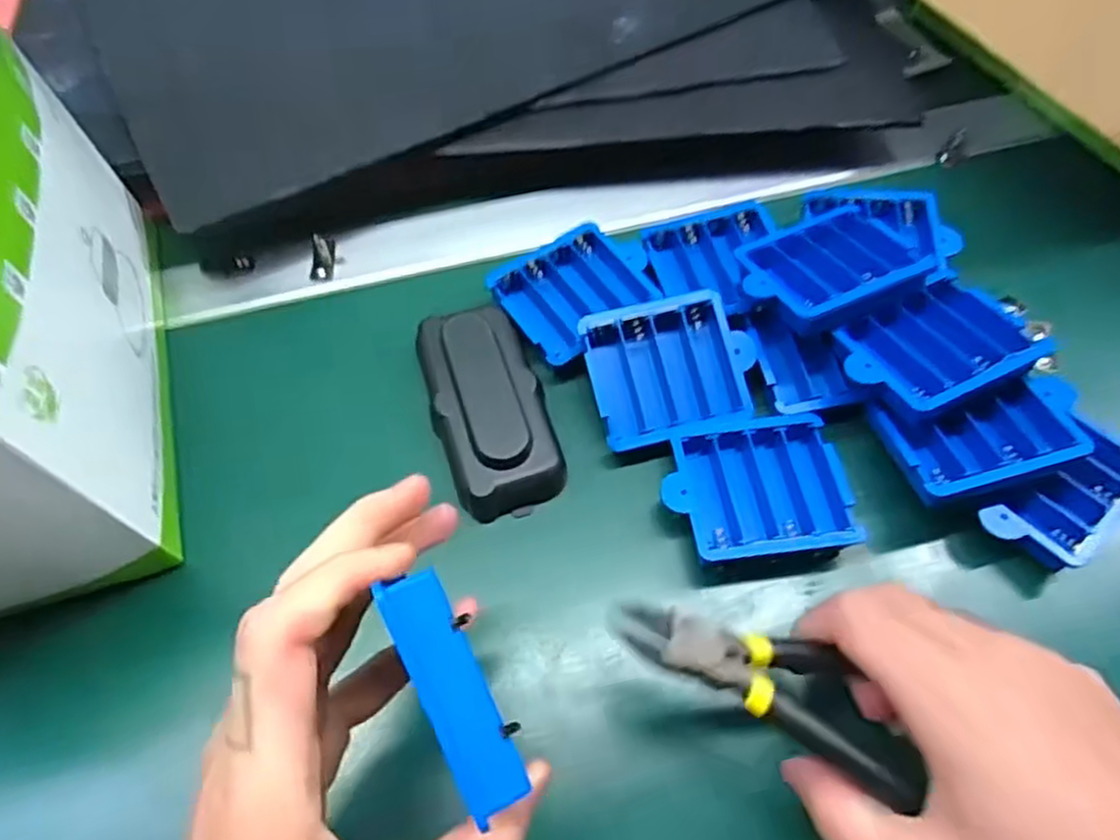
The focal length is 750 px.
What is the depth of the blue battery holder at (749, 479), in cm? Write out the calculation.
Endpoints: (660, 500), (855, 500)
Real size ≈ 8.6 cm
Apparent size = 855 - 660 = 195 px
Distance from the camera = focal length × real size / apparent size = 750 × 8.6 / 195 = 33.1 cm
